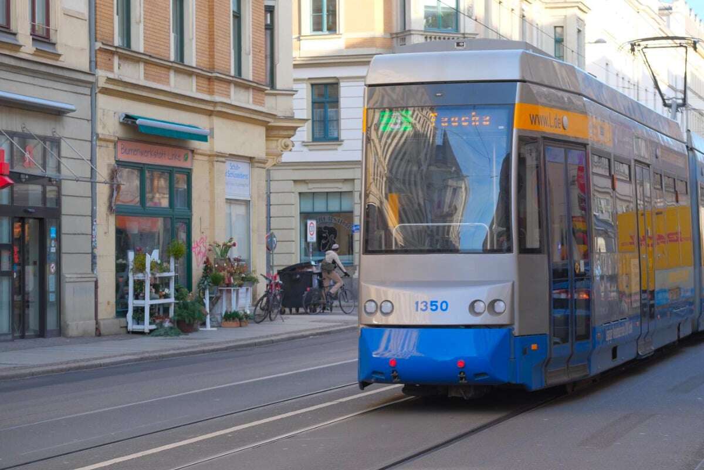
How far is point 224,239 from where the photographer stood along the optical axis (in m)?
27.8

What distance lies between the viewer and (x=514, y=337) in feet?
33.8

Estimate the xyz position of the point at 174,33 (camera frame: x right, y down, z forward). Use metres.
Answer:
(-4.00, -4.53, 26.44)

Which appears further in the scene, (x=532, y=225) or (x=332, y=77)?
(x=332, y=77)

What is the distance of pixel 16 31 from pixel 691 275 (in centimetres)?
1248

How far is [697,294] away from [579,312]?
23.9 ft

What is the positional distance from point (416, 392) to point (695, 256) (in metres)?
8.39

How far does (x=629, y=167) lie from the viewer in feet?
45.1

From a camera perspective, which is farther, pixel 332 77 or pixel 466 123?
pixel 332 77

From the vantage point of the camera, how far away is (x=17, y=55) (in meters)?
21.0

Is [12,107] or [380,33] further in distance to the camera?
[380,33]

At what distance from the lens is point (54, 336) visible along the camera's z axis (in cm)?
2202

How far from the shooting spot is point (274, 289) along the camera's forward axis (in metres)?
28.0

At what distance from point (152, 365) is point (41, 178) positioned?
17.1 feet

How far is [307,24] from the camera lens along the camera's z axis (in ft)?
147

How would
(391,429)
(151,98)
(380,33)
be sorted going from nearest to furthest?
(391,429) → (151,98) → (380,33)

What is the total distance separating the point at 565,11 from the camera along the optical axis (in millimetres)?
55000

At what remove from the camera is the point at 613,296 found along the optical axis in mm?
12633

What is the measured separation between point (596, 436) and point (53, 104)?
14814 millimetres

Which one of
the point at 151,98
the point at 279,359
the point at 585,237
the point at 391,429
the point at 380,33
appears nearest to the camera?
the point at 391,429

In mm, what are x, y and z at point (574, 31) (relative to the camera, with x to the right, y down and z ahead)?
(10456, -9546, 55125)

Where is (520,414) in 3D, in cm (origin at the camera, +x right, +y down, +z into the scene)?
(154, 164, 1074)

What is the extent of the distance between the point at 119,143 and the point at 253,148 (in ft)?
18.8
